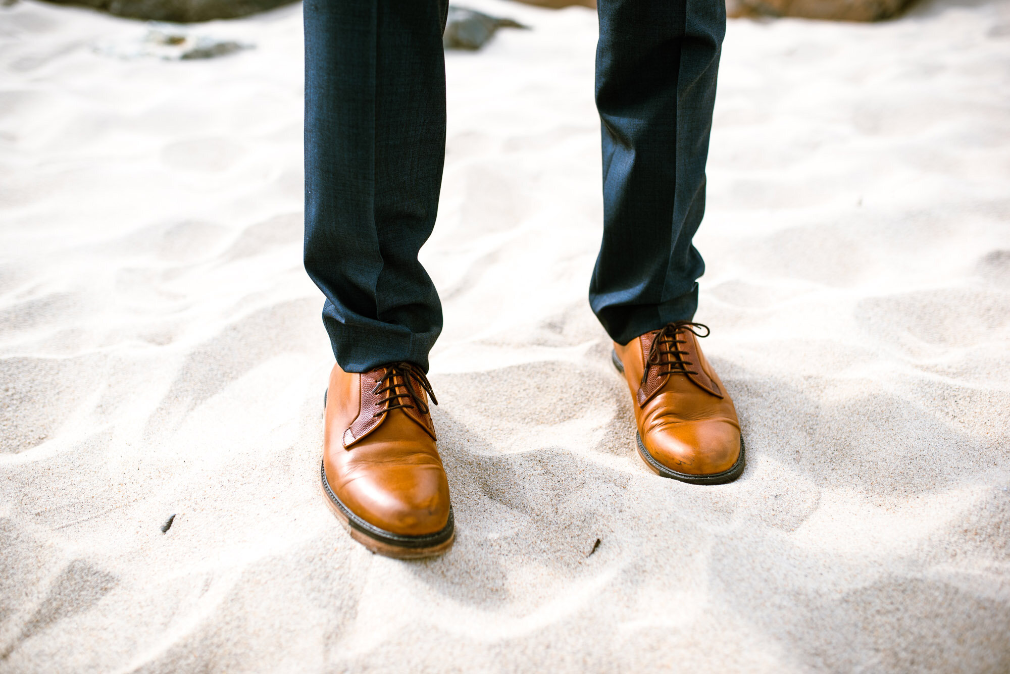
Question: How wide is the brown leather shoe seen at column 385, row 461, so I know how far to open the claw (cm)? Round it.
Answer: 11 centimetres

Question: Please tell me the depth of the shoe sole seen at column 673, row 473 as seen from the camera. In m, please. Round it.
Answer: 0.68 metres

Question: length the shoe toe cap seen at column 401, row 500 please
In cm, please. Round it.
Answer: 9 centimetres

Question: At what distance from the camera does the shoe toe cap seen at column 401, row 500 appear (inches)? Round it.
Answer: 23 inches

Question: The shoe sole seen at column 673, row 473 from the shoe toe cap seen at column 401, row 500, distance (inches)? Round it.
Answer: 11 inches

